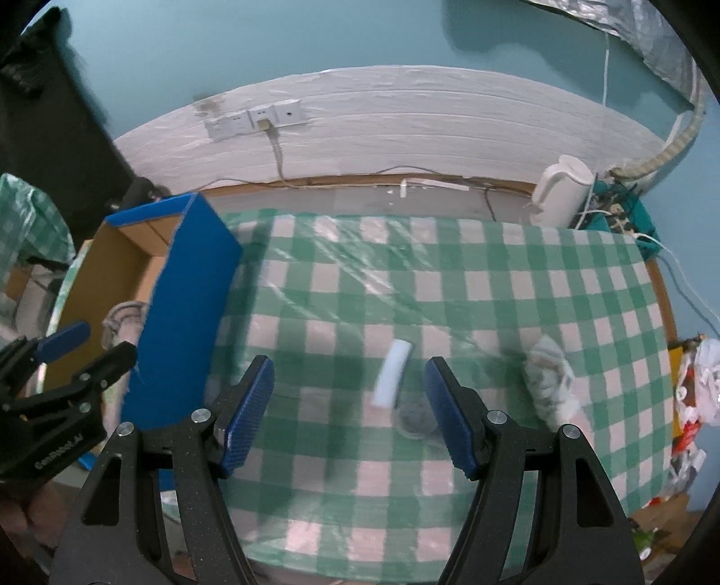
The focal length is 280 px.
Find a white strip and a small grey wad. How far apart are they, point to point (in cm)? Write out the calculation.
White strip: pixel (393, 373), depth ≈ 25.1 cm
Small grey wad: pixel (416, 416), depth ≈ 23.9 cm
Offset across the image ≈ 4.6 cm
Depth offset = 25.1 - 23.9 = 1.2 cm
Distance = √(offset across the image² + depth offset²) = √(4.6² + 1.2²) = 4.8 cm
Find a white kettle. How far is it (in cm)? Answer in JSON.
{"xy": [562, 189], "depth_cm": 54.6}
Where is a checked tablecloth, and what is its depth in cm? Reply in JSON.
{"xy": [450, 279], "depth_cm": 29.5}
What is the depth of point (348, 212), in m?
0.848
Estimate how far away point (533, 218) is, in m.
0.705
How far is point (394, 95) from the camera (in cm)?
59.5
